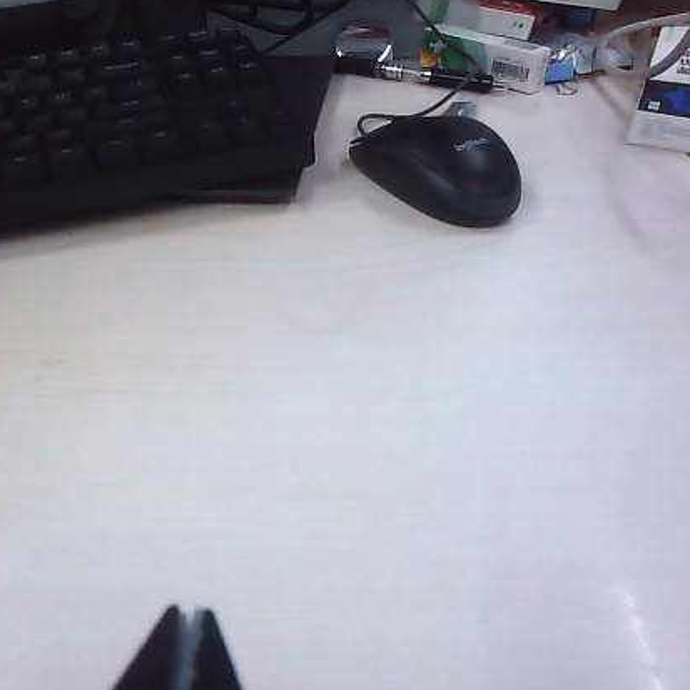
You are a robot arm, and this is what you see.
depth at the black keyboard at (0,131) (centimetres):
40.4
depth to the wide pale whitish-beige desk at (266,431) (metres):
0.286
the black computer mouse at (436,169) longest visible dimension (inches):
3.5
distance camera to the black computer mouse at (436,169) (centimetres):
38.9
